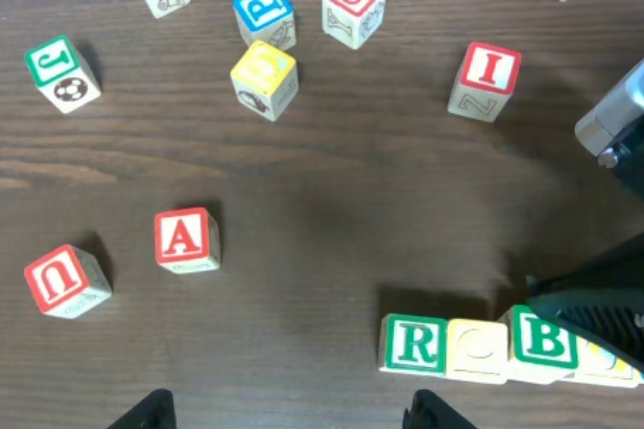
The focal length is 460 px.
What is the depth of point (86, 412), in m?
0.267
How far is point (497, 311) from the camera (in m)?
0.262
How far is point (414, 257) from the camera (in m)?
0.273
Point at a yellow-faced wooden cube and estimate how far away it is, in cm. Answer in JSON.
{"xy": [476, 337], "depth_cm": 23.1}
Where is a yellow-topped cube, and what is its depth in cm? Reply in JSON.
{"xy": [263, 75], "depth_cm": 27.4}
